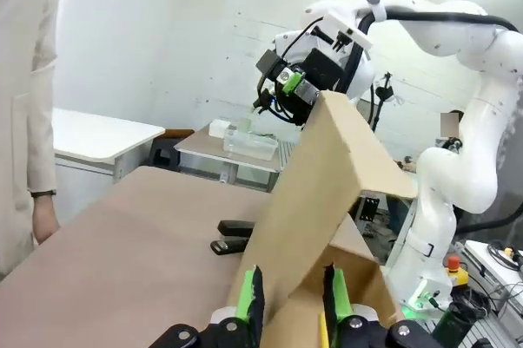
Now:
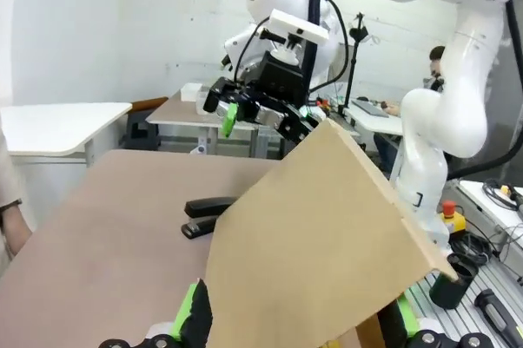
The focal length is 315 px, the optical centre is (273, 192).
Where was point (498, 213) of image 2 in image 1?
[499, 272]
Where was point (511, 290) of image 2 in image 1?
[506, 343]
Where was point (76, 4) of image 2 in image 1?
[120, 23]
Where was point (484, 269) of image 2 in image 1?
[482, 322]
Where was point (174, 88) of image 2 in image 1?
[202, 122]
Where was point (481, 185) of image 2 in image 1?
[486, 245]
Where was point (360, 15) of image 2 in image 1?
[388, 74]
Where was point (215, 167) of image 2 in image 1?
[243, 198]
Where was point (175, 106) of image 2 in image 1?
[201, 139]
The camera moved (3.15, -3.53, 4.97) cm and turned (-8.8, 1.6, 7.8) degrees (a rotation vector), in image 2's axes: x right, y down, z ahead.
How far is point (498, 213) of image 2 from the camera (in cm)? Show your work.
Match in image 1: (499, 272)
Lens distortion: too large to triangulate
Depth ≈ 78.5 cm
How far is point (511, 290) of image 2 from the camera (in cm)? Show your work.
Match in image 1: (506, 343)
Lens distortion: too large to triangulate
Depth ≈ 62.9 cm
